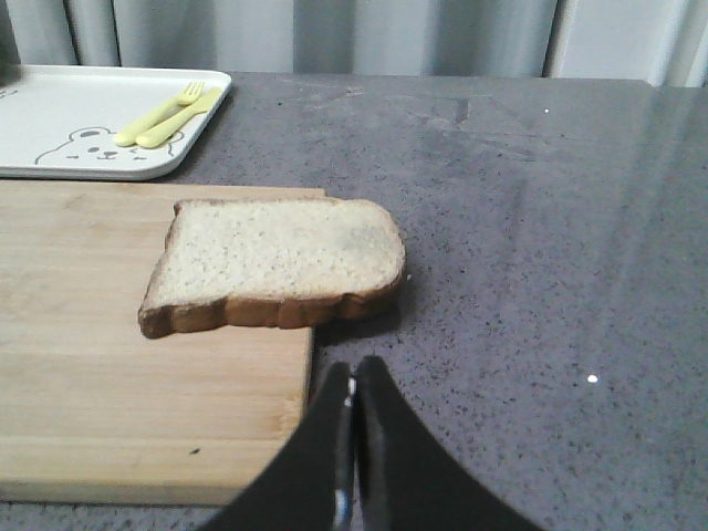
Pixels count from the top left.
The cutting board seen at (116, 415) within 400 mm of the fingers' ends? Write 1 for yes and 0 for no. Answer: 1
